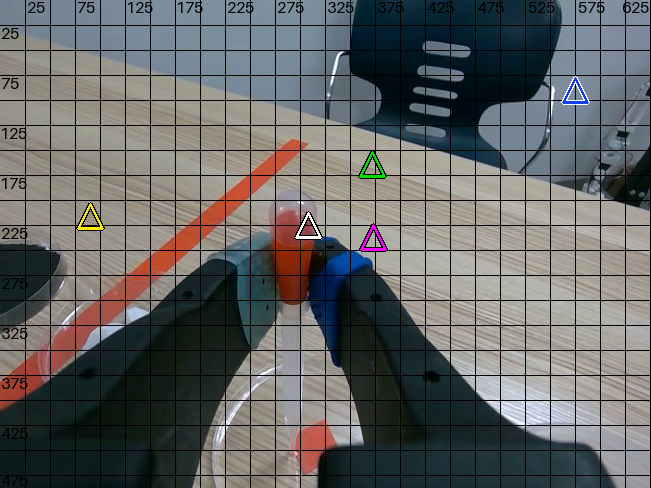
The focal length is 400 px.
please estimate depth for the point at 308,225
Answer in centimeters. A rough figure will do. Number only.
11
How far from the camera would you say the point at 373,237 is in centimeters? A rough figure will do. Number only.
32
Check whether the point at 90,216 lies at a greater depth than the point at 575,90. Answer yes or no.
No
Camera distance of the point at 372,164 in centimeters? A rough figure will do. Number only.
40
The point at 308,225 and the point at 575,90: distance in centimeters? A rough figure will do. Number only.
149
